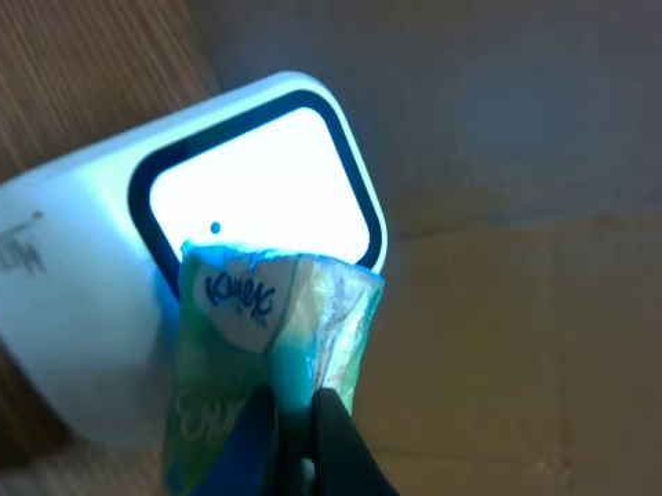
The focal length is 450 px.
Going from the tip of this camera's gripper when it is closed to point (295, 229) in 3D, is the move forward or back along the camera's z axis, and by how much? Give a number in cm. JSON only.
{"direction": "forward", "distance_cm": 5.6}

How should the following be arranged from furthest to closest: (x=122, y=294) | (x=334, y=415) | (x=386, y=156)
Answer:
1. (x=386, y=156)
2. (x=122, y=294)
3. (x=334, y=415)

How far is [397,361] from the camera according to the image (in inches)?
11.18

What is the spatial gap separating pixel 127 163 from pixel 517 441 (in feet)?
0.836

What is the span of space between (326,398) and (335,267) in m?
0.025

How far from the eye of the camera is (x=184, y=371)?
0.315 feet

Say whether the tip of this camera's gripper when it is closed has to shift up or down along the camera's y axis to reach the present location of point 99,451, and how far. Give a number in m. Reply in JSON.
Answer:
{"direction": "down", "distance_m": 0.040}

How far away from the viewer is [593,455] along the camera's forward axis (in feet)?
0.792

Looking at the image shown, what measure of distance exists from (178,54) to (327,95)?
4.19 inches

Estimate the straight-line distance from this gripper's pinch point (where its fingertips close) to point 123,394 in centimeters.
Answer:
7.0

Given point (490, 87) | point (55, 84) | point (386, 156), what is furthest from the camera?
point (386, 156)

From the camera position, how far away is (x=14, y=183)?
11.0cm

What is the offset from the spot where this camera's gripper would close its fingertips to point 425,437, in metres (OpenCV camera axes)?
(0.067, 0.090, 0.202)

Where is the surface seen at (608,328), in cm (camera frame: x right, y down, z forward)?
(12.9, 3.8, 21.5)

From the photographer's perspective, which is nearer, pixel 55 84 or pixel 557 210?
pixel 55 84

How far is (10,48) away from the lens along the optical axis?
156 millimetres

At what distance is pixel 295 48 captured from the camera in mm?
238

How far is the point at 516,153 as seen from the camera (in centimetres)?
20.6

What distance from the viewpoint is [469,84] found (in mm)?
204

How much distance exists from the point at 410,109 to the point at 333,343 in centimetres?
16.3

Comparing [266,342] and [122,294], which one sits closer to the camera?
[266,342]

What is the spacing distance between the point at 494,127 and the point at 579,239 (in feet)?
0.207

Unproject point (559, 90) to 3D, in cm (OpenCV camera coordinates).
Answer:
(9.4, -6.5, 18.8)

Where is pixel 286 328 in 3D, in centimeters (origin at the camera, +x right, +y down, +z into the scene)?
(-0.8, 1.5, 8.3)

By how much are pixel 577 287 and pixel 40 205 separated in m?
0.218

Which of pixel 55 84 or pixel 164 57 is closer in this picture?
pixel 55 84

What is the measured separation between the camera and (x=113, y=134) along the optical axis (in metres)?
0.185
